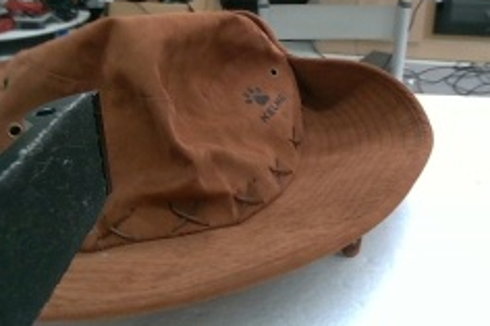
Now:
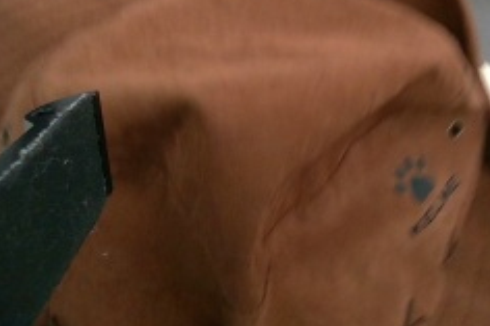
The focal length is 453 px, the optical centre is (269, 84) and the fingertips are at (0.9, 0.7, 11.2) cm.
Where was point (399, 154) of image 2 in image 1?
[243, 86]
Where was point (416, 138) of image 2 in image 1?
[251, 77]
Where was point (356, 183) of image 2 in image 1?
[221, 100]
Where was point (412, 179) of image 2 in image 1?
[254, 96]
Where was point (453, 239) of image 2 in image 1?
[295, 128]
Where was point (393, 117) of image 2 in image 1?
[231, 64]
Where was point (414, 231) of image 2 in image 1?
[264, 118]
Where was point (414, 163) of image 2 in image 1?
[254, 89]
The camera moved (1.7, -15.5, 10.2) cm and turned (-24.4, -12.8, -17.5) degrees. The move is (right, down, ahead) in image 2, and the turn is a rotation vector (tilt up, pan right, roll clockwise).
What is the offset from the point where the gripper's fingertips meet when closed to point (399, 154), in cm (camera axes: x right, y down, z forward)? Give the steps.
Same point in image 1: (243, 86)
Lens distortion: small
Corrected for the turn = (243, 86) rotated by (24.4, 12.8, 17.5) degrees = (380, -110)
Parallax in y = -110 - 154 = -264 px
Pixels from centre = -110 - 84 = -194 px
Depth = (focal length · move down - pixels from centre · move ahead) / parallax = (453 · (-15.5) - (-194) · 10.2) / (-264) = (-7021.5 - (-1978.8)) / (-264) = -5042.7 / (-264) = 19.1 cm
Right of the camera = (x - centre x) · depth / focal length = (399 - 269) · 19.1 / 453 = 5.5 cm
Down from the camera = (y - centre y) · depth / focal length = (154 - 84) · 19.1 / 453 = 3.0 cm
Offset = (right, down, depth) - fingertips = (5.5, 3.0, 19.1) - (0.9, 0.7, 11.2) = (4.6, 2.3, 7.9) cm
Would closing now pinch that exact spot? no
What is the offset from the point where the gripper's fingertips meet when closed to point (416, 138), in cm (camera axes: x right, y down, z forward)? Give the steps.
Same point in image 1: (251, 77)
Lens distortion: small
Corrected for the turn = (251, 77) rotated by (24.4, 12.8, 17.5) degrees = (392, -119)
Parallax in y = -119 - 138 = -257 px
Pixels from centre = -119 - 84 = -203 px
Depth = (focal length · move down - pixels from centre · move ahead) / parallax = (453 · (-15.5) - (-203) · 10.2) / (-257) = (-7021.5 - (-2070.6)) / (-257) = -4950.9 / (-257) = 19.3 cm
Right of the camera = (x - centre x) · depth / focal length = (416 - 269) · 19.3 / 453 = 6.3 cm
Down from the camera = (y - centre y) · depth / focal length = (138 - 84) · 19.3 / 453 = 2.3 cm
Offset = (right, down, depth) - fingertips = (6.3, 2.3, 19.3) - (0.9, 0.7, 11.2) = (5.4, 1.6, 8.1) cm
Would closing now pinch that exact spot? no
